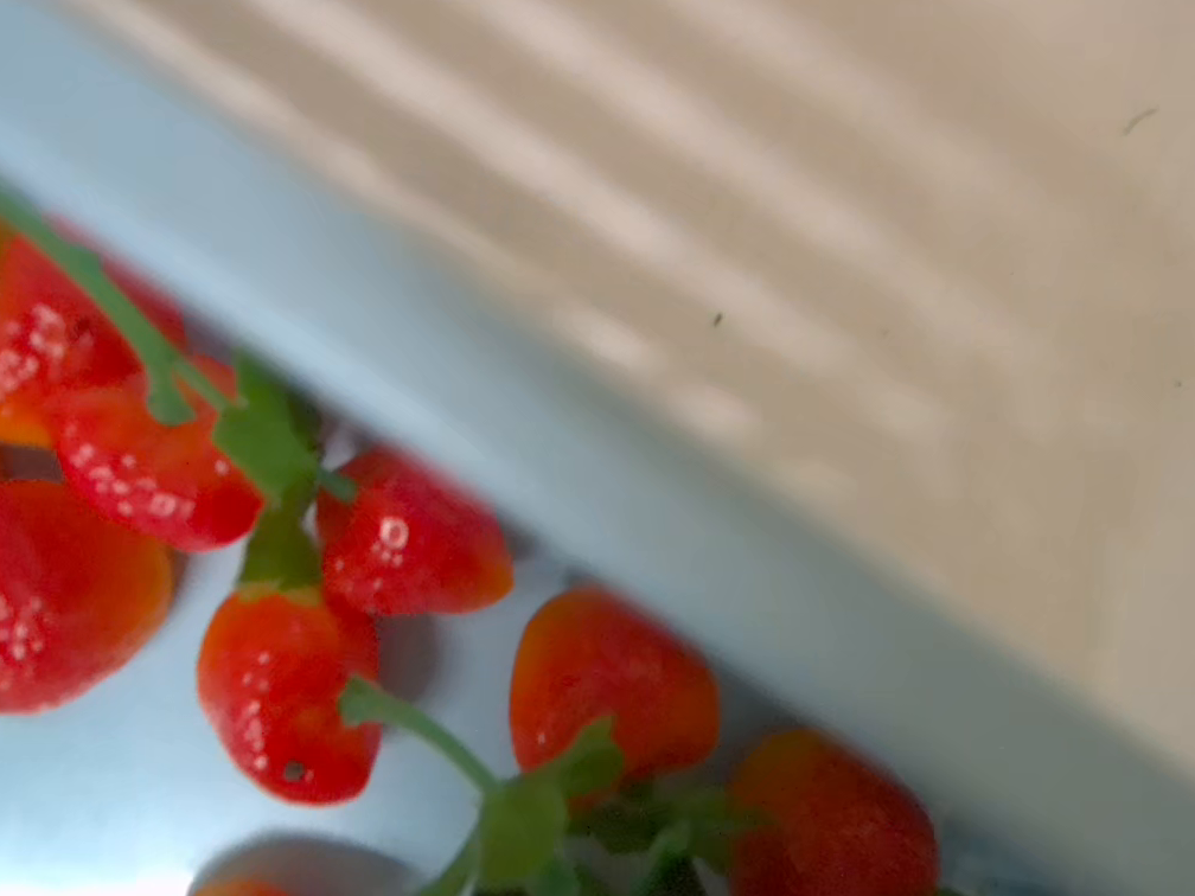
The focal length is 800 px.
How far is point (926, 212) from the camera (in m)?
0.119
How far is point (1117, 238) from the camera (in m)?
0.122
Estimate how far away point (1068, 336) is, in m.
0.121
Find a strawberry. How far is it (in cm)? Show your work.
Pixel: (609, 676)
Opposite edges: (514, 672), (719, 693)
Apparent size = √((719 − 514)² + (693 − 672)²) = 206 px
Actual size ≈ 2.6 cm
Distance from the camera = focal length × actual size ÷ apparent size = 800 × 2.6 ÷ 206 = 10.1 cm
